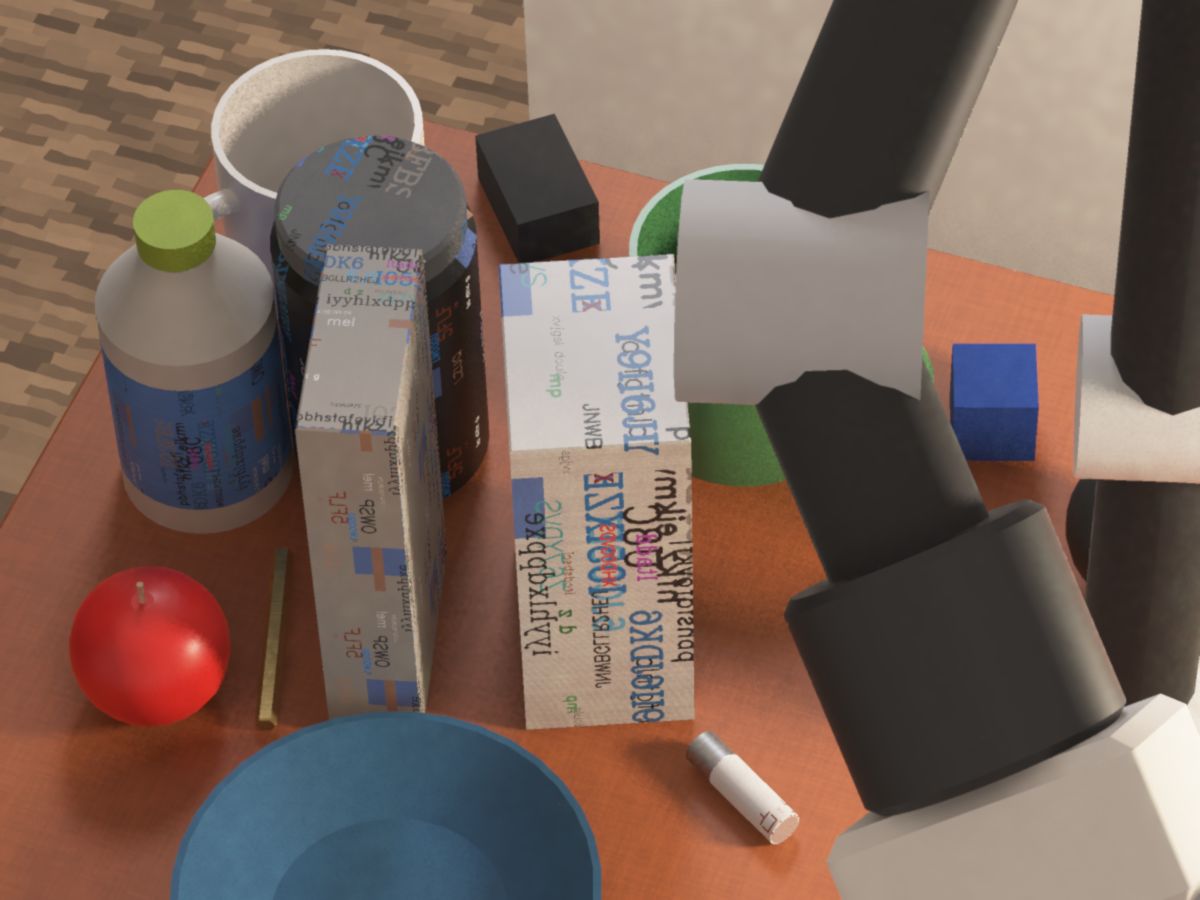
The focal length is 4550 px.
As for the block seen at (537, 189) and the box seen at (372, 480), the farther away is the block.
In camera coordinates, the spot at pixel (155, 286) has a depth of 1.71 m.
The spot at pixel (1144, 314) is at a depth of 1.51 m.
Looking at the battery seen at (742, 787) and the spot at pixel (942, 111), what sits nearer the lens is the spot at pixel (942, 111).
